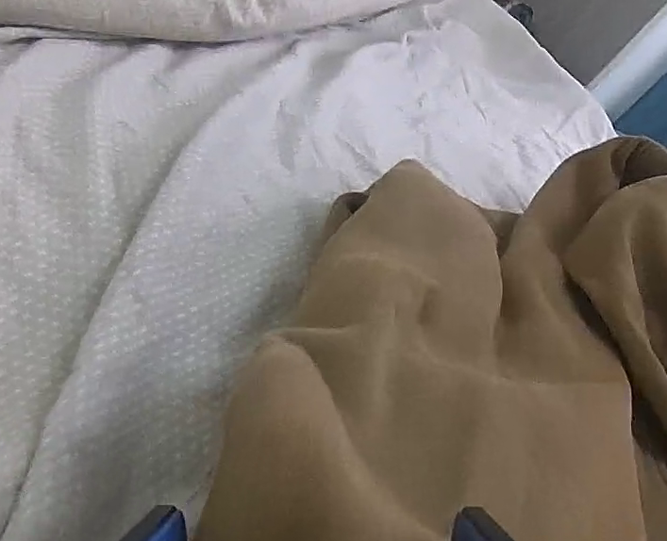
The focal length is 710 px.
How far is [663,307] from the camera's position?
44.2 centimetres

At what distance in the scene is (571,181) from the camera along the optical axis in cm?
52.1

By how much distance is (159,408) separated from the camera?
0.250 meters

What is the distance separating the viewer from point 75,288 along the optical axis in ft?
0.904

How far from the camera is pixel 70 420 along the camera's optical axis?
224 millimetres

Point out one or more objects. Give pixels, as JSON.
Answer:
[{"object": "tan-brown garment", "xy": [474, 370]}]

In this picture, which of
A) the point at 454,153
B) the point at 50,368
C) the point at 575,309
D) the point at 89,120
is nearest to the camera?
the point at 50,368

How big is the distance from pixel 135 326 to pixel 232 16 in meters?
0.302

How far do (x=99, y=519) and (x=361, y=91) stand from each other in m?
0.477

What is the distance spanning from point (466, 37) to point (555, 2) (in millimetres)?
903

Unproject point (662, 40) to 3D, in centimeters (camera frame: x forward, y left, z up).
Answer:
(174.6, -90.0, 65.8)

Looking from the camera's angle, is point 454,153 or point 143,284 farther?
point 454,153

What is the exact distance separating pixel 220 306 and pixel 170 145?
120 millimetres

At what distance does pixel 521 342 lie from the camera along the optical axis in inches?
14.70

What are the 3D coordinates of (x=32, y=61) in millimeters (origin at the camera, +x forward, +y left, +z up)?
(345, 158, 115)

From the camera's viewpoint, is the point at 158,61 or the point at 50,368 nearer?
the point at 50,368

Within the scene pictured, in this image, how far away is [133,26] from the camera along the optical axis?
1.403 ft

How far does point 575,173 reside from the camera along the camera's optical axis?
0.530 meters
